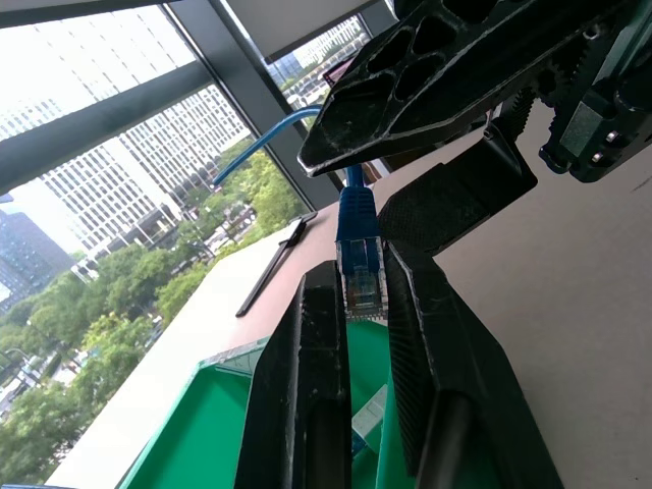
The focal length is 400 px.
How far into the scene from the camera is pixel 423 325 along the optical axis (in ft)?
0.216

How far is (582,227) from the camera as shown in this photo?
29.2 centimetres

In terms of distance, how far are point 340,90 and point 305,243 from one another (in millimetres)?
569

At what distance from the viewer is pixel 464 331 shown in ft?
0.209

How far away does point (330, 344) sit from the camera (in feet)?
0.214

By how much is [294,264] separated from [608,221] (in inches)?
16.32

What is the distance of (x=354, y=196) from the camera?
0.368 ft

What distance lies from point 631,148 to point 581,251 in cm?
20.4

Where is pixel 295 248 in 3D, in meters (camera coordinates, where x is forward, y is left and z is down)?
(0.666, 0.050, 0.003)

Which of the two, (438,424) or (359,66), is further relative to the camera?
(359,66)

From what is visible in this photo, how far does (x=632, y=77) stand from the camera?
0.280 ft

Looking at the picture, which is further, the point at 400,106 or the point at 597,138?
the point at 597,138

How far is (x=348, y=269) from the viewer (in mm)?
95

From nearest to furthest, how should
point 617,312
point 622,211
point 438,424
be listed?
point 438,424 → point 617,312 → point 622,211

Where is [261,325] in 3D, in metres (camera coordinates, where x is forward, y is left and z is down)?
(0.507, 0.082, 0.100)

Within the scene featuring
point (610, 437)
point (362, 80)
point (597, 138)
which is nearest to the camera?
point (362, 80)

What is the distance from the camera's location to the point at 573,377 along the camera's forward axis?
0.688ft

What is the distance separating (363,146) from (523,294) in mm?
242

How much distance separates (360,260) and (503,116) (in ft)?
0.244

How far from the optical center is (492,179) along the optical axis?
0.136 metres

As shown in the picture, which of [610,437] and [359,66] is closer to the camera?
[359,66]

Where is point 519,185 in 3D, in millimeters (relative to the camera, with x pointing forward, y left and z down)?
(132, -63, -20)

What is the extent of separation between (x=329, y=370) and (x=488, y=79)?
0.058 meters
